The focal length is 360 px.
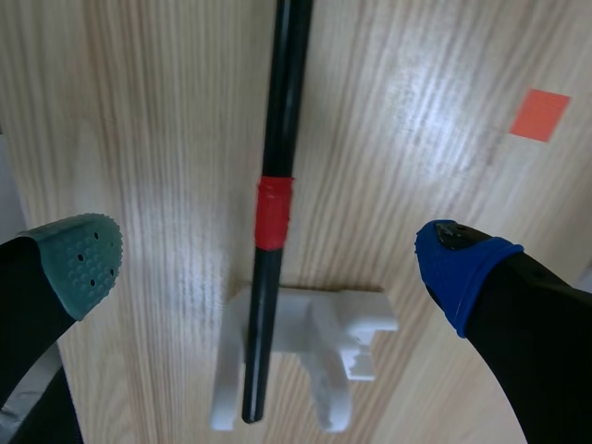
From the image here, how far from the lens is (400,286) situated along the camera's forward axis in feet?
0.64

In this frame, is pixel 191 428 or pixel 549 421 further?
pixel 191 428

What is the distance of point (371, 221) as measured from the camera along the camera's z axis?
0.561 ft

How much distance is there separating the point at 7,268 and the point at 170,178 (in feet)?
0.27

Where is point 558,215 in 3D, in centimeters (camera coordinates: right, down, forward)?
(12.7, -0.2, 17.6)

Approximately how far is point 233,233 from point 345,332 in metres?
0.07

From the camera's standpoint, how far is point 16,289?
2.94 inches

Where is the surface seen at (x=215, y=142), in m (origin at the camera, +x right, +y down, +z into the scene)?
(-0.035, -0.031, 0.146)

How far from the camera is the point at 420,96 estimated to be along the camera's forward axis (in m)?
0.14

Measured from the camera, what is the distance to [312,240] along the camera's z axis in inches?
6.87

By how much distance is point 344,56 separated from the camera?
13.2 centimetres

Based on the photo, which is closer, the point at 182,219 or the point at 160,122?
the point at 160,122

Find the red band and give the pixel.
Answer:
[273,215]

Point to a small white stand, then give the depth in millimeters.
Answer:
[305, 362], 180 millimeters

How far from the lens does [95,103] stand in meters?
0.13

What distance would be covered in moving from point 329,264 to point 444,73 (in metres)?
0.10

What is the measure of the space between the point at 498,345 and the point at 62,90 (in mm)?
157

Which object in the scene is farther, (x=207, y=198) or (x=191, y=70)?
(x=207, y=198)

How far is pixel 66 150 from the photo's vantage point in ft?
0.46
